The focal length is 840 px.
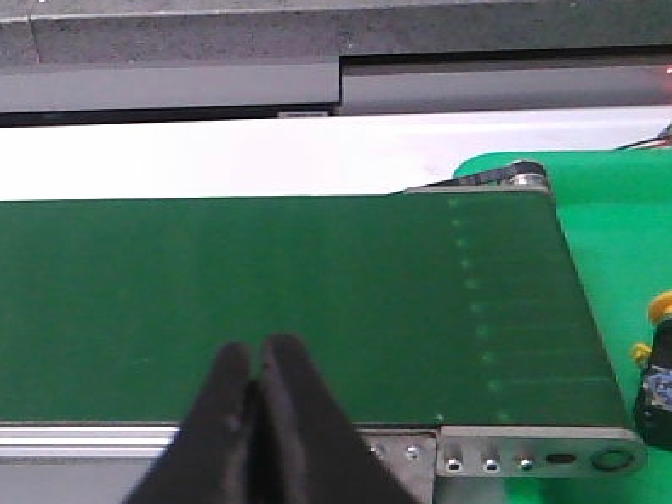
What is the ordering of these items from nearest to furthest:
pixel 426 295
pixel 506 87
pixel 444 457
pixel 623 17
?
pixel 444 457 → pixel 426 295 → pixel 623 17 → pixel 506 87

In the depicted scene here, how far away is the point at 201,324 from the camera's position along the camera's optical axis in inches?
15.40

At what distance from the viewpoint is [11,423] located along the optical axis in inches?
13.81

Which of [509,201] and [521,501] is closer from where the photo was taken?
[521,501]

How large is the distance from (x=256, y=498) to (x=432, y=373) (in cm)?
28.8

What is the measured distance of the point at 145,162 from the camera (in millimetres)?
595

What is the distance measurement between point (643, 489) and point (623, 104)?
328 mm

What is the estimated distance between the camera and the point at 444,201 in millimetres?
454

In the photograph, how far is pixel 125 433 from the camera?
0.354m

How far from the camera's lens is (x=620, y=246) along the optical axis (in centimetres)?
52.7

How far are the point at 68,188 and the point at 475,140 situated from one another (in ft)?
0.960

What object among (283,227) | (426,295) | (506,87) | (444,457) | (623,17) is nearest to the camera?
(444,457)

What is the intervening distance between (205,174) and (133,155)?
61 mm

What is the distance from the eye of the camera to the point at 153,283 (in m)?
0.410

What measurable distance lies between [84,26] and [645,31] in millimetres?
387

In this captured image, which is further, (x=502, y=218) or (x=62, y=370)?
(x=502, y=218)

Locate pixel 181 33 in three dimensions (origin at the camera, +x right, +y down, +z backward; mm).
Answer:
(-109, -154, -574)

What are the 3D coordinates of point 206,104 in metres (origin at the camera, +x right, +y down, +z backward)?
(-0.099, -0.113, -0.630)

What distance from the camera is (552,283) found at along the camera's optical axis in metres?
0.413

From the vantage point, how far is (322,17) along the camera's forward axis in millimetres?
571

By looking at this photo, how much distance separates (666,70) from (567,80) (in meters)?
0.068

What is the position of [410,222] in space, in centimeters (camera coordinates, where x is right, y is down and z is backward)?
(3.9, -1.6, -44.3)

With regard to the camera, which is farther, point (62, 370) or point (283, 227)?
point (283, 227)
